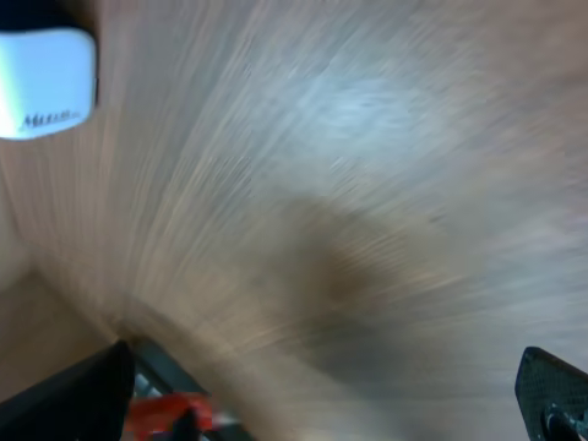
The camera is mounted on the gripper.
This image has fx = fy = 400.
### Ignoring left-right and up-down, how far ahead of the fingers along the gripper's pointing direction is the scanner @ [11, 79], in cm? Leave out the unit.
15.4

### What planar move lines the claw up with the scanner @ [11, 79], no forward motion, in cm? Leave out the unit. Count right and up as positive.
-17.2, 5.2

